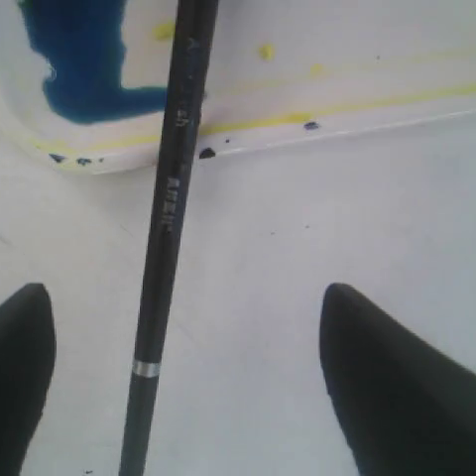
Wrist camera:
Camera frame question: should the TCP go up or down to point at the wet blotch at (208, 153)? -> up
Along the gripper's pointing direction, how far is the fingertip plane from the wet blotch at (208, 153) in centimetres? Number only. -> 7.0
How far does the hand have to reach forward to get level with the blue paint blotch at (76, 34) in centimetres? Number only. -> 7.8
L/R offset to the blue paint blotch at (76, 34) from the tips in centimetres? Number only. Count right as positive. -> -3.5
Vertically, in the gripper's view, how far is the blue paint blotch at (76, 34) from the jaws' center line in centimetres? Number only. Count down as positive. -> -7.2
